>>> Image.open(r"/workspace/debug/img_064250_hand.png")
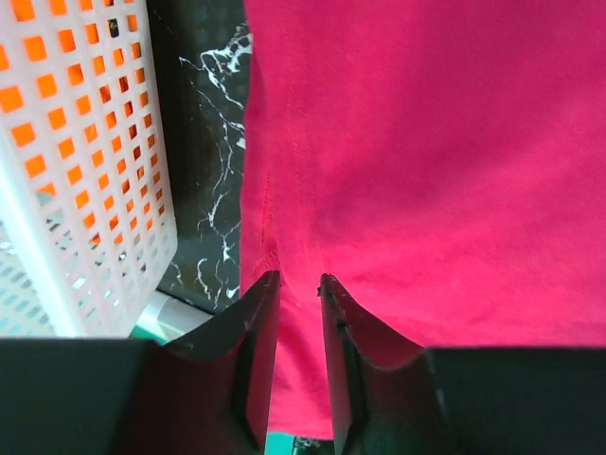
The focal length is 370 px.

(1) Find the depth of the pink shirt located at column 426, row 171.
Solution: About 154 millimetres.
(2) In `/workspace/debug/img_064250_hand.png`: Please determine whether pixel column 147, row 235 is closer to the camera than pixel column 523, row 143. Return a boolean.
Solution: False
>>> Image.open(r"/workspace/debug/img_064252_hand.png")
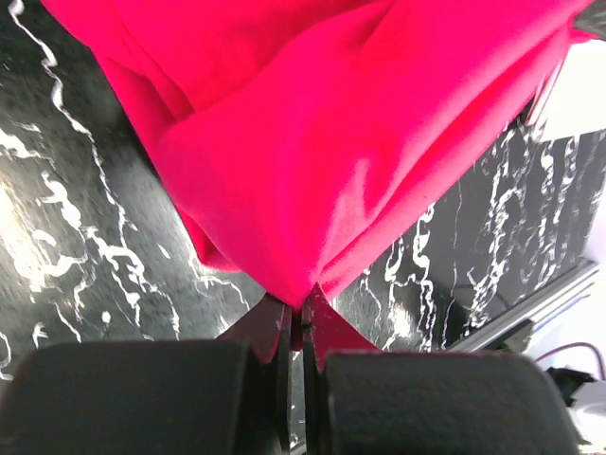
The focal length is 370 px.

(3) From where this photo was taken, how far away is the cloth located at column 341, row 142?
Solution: About 168 millimetres.
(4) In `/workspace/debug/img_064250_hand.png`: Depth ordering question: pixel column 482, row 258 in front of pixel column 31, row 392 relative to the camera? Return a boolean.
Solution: False
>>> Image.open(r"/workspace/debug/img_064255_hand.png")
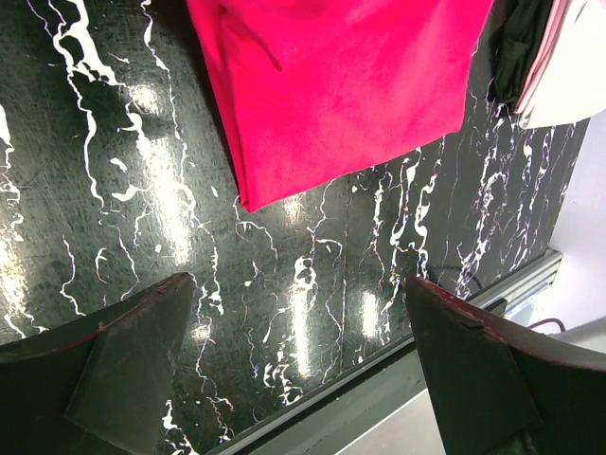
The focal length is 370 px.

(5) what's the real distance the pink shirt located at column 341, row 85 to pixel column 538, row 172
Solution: About 454 millimetres.
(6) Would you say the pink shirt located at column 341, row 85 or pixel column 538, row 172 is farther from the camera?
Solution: Pixel column 538, row 172.
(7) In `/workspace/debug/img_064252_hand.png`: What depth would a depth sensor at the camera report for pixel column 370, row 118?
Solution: About 172 millimetres.
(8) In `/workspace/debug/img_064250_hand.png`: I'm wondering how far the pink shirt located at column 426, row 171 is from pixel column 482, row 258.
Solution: About 48 millimetres.
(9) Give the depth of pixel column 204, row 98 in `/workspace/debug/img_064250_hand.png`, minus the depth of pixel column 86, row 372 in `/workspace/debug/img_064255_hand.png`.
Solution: 108 millimetres.
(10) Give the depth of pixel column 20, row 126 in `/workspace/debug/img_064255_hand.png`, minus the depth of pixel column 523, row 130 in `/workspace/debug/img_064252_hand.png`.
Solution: -211 millimetres.
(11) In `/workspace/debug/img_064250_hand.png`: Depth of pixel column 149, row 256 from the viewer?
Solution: About 206 millimetres.
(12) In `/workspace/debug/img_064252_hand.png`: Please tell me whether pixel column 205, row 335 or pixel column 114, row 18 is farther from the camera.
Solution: Pixel column 205, row 335.
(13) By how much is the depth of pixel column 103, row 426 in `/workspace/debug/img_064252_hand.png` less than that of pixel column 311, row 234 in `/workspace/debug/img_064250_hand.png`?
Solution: 158 millimetres.
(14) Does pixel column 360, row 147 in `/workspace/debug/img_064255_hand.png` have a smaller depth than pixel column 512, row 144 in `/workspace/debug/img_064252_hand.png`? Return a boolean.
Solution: True
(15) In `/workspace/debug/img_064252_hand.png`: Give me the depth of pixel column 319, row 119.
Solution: About 173 millimetres.
